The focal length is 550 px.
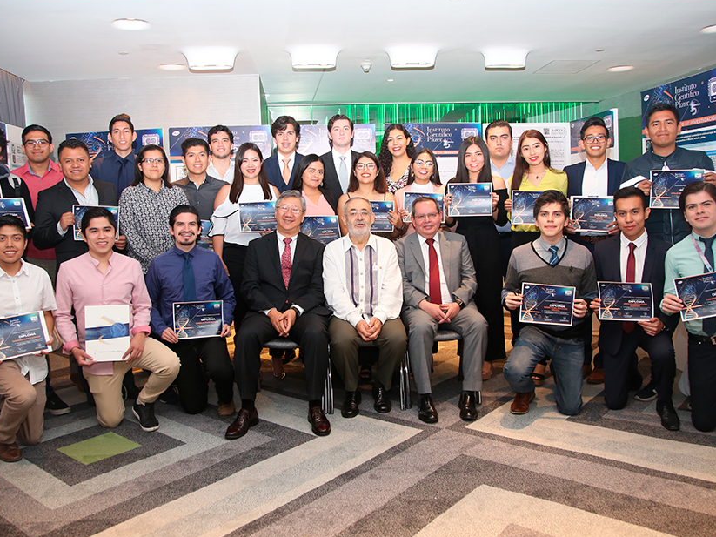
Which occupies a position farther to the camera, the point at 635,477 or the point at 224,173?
the point at 224,173

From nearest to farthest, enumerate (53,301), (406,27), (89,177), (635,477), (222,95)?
(635,477), (53,301), (89,177), (406,27), (222,95)

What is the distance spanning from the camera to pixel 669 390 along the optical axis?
3577 millimetres

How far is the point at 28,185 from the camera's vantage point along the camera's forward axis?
4.54 meters

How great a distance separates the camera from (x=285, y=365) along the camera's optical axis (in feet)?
17.1

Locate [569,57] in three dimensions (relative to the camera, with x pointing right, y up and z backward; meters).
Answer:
(2.88, 2.88, -7.51)

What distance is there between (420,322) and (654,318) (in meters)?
1.51

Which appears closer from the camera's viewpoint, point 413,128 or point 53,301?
point 53,301

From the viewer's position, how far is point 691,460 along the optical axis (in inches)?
119

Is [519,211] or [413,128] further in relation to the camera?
[413,128]

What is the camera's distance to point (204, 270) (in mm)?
3929

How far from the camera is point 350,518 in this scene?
2.53 m

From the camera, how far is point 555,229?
373 centimetres

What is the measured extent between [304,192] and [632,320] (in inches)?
103

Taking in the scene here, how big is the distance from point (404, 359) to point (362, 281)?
2.04 feet

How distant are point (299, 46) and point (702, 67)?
6.29 meters

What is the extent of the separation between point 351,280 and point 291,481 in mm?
1506

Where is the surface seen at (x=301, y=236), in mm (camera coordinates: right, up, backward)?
(-418, 238, -4082)

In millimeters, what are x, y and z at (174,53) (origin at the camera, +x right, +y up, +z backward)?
(-2246, 2630, -6747)

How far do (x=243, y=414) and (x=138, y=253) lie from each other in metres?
1.52

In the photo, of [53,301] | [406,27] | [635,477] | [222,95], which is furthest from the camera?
[222,95]

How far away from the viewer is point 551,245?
3.81 m

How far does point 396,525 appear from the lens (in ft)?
8.07
